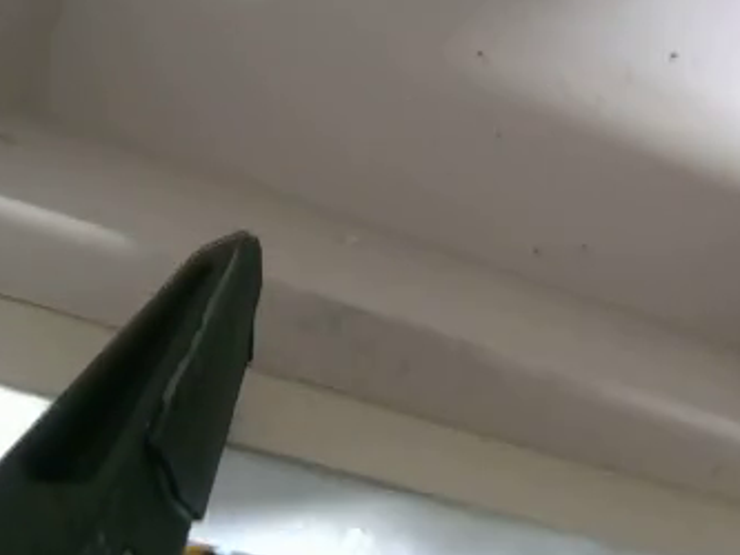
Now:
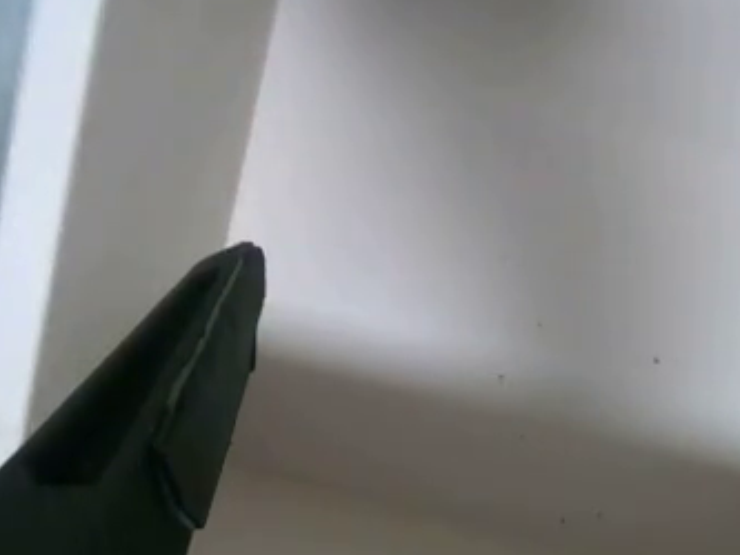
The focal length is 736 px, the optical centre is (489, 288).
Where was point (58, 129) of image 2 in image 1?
out of view
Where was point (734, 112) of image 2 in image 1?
[696, 20]
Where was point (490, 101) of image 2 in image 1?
out of view
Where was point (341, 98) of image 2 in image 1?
out of view
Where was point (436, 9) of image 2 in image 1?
out of view
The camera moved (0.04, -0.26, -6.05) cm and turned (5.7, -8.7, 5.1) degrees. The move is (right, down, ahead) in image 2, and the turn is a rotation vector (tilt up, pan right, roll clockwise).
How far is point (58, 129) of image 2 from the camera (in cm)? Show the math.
Match in image 1: out of view, so can't triangulate
Depth: about 21.8 cm
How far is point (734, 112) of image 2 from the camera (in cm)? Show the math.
Match in image 1: (696, 20)
Lens distortion: small
Corrected for the turn = (696, 20) rotated by (-5.7, 8.7, -5.1) degrees = (791, 66)
Parallax in x = 791 - 734 = 57 px
Pixels from centre = 791 - 489 = 302 px
Depth = (focal length * move right - pixels from centre * move ahead) / parallax = (736 * 0.04 - 302 * (-6.05)) / 57 = (29.44 - (-1827.1)) / 57 = 1856.54 / 57 = 32.6 cm
